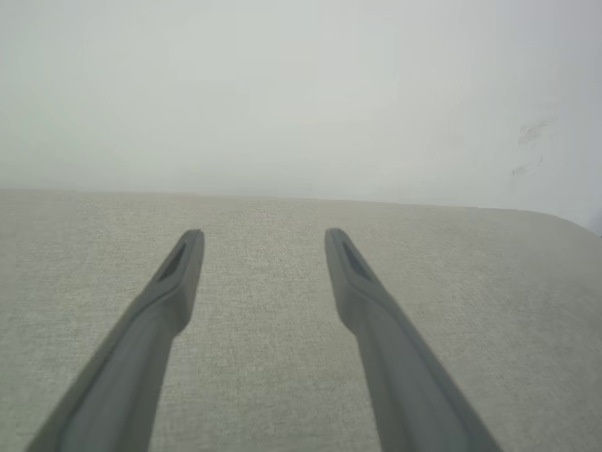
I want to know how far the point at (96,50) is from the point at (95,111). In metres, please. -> 0.086 metres
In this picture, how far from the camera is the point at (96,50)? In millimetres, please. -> 392 millimetres
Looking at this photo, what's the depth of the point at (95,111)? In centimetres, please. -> 43.3 centimetres
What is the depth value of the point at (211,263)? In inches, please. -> 10.7 inches
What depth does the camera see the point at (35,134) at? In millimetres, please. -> 427 millimetres
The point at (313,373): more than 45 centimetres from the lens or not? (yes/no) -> no
